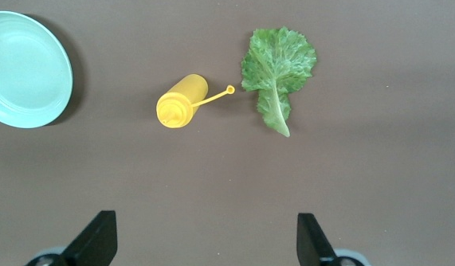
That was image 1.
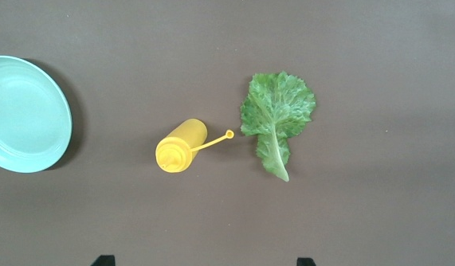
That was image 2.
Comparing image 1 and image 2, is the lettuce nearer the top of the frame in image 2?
no
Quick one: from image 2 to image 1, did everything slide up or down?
up
